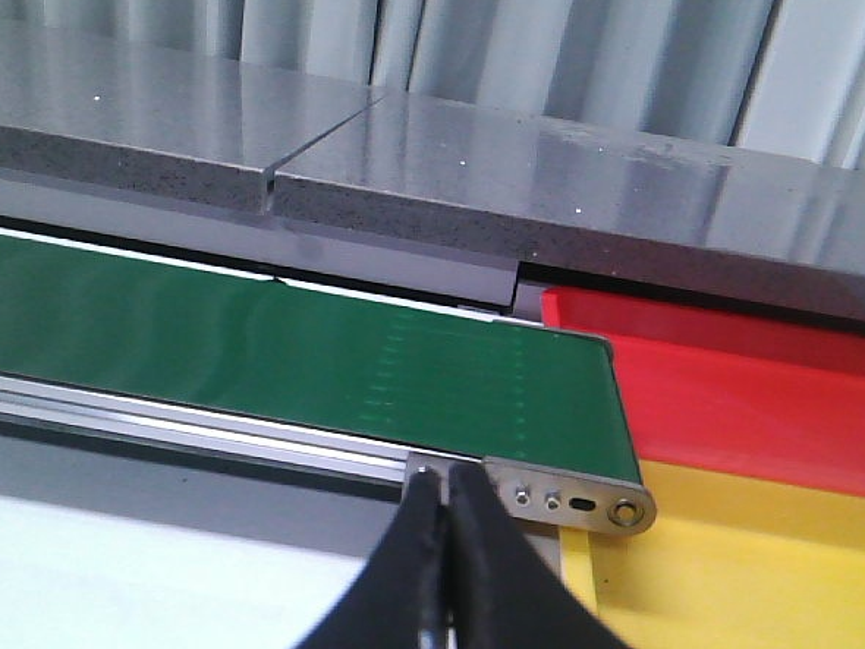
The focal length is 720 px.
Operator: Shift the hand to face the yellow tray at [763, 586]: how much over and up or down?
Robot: Right 16 cm; down 18 cm.
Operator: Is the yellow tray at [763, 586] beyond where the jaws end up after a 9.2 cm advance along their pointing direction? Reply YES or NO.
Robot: YES.
